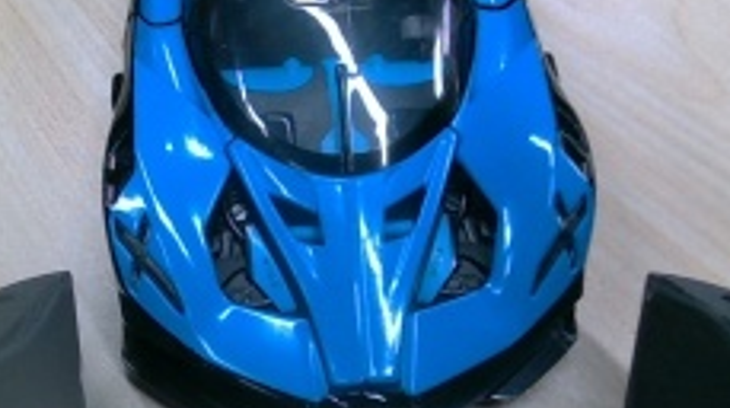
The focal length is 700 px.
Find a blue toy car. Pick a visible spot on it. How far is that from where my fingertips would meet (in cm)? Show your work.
Where the fingertips would meet: pixel (347, 310), depth ≈ 11.2 cm
Blue toy car: pixel (345, 180), depth ≈ 9.6 cm
Ahead = object depth − fingertip depth = 9.6 − 11.2 = -1.6 cm
Right of the fingertips ≈ -0.1 cm
Down from the fingertips ≈ -1.9 cm
Total distance = √(ahead² + right² + down²) = √((-1.6)² + (-0.1)² + (-1.9)²) = 2.5 cm
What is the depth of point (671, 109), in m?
0.130
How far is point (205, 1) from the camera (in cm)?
10.8
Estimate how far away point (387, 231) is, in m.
0.093
